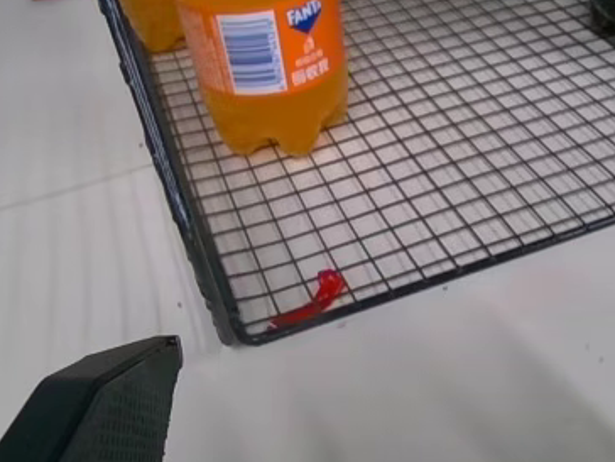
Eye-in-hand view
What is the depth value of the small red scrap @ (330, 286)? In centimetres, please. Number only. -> 23.2
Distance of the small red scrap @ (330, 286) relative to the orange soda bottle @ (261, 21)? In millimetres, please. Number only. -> 101
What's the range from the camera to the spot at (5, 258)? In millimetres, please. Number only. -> 269
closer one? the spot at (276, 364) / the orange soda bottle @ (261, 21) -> spot at (276, 364)
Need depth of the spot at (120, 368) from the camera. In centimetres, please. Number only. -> 8.5
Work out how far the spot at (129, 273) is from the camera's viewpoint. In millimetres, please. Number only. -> 254
